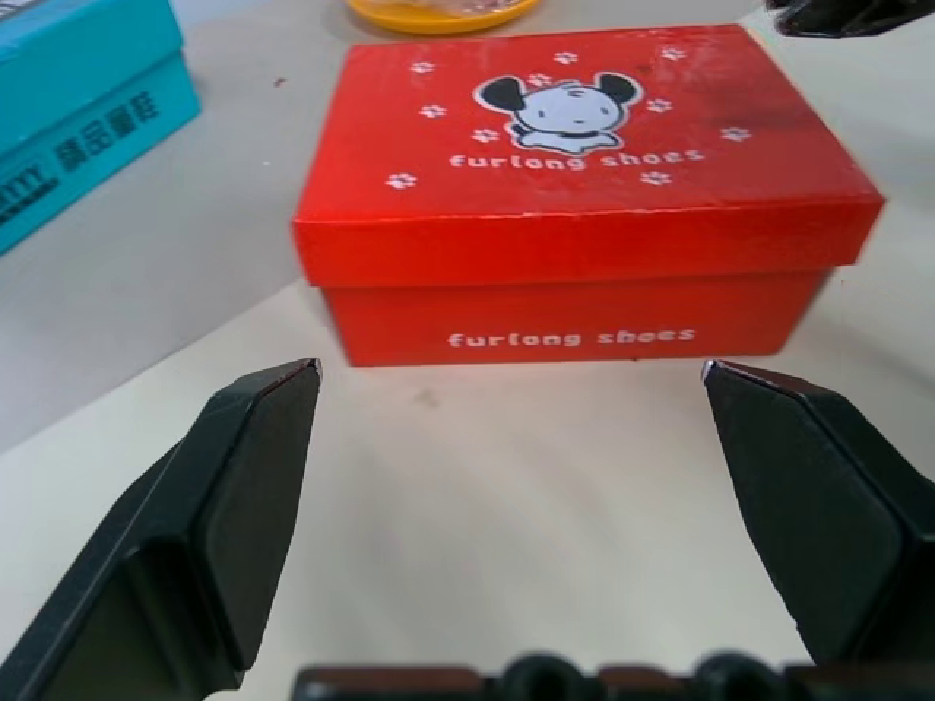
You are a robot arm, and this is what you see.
- Quick one: is the red shoebox under 0.1 m wide? Write 1 for yes and 0 for no.
- 0
- What distance is the red shoebox from the camera at in meters? Roughly is fine. Reply in plain English.
- The camera is separated from the red shoebox by 0.20 m.
